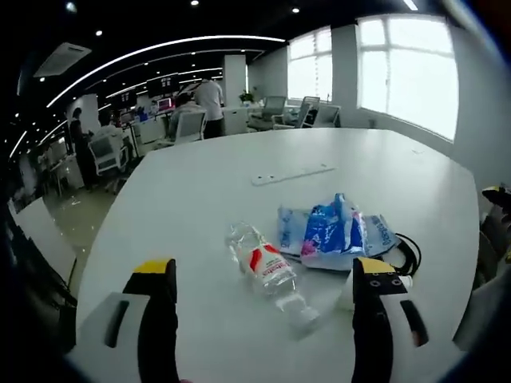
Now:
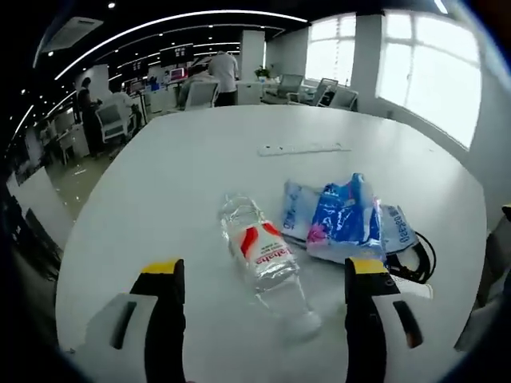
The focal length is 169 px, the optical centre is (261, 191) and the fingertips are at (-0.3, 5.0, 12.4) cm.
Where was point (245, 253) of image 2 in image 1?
[254, 269]
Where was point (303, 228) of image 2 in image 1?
[297, 245]
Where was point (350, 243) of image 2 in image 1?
[335, 252]
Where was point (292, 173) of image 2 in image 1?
[284, 198]
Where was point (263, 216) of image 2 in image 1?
[263, 239]
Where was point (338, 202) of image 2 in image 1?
[324, 220]
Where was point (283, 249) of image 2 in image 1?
[282, 263]
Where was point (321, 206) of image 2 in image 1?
[310, 225]
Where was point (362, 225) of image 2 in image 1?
[344, 236]
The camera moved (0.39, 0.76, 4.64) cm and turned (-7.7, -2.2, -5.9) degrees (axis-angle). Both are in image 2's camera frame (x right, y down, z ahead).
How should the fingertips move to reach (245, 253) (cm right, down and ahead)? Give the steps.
Same point in image 1: (254, 269)
Lens distortion: too large to triangulate
Estimated depth ≈ 13.9 cm
Right of the camera ≈ -1.4 cm
Down from the camera ≈ 5.4 cm
From the fingertips = (right, down, depth) − fingertips = (-1.4, 5.4, 13.9) − (-0.3, 5.0, 12.4) = (-1.1, 0.4, 1.5) cm
Between the fingers? maybe
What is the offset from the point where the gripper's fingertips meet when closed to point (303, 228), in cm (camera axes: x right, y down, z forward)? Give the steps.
Same point in image 1: (297, 245)
Lens distortion: small
With the camera's turn undone = (297, 245) rotated by (7.7, 2.2, 5.9) degrees = (298, 225)
Parallax in x = 298 − 303 = -5 px, too small to triangulate
Estimated depth ≈ 20.9 cm
Right of the camera ≈ 5.4 cm
Down from the camera ≈ 4.8 cm
From the fingertips = (right, down, depth) − fingertips = (5.4, 4.8, 20.9) − (-0.3, 5.0, 12.4) = (5.7, -0.2, 8.5) cm
Between the fingers? no
